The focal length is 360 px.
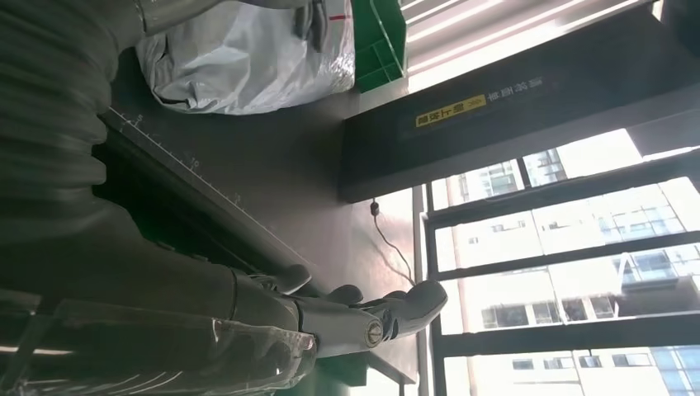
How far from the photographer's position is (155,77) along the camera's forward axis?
0.25 metres

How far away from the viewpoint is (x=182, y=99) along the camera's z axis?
266 millimetres

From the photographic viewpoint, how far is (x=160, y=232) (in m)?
0.30

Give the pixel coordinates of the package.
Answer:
[248, 57]
